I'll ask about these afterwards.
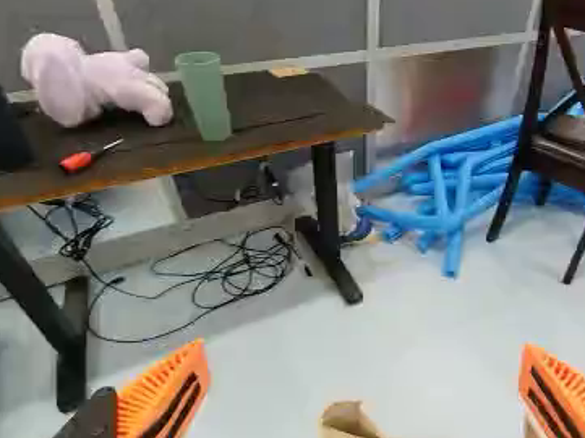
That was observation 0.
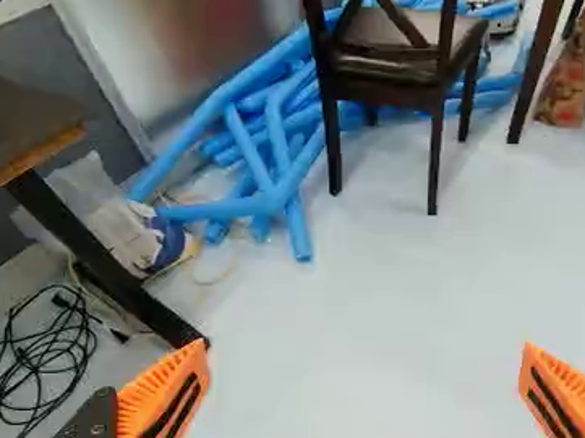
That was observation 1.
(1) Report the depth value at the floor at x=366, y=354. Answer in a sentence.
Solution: Looking through the camera, the floor at x=366, y=354 is about 95 cm away.
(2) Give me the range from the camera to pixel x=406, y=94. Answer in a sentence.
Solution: The camera depth at pixel x=406, y=94 is 105 cm.
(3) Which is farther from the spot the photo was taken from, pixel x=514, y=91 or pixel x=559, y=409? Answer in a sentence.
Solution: When pixel x=514, y=91 and pixel x=559, y=409 are compared by camera distance, the farther is pixel x=514, y=91.
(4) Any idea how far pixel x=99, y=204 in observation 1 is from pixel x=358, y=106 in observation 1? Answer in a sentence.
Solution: Pixel x=358, y=106 in observation 1 lies at a distance from pixel x=99, y=204 in observation 1 of about 103 cm.
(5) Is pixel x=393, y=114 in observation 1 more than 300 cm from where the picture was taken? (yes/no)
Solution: No.
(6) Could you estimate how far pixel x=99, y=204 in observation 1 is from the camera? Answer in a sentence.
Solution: Along the camera's viewing axis, pixel x=99, y=204 in observation 1 is 111 cm out.
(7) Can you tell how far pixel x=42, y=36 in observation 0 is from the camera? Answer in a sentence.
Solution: From where the picture was taken, pixel x=42, y=36 in observation 0 is about 100 cm away.
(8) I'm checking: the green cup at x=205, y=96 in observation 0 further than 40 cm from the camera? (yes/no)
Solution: Yes.
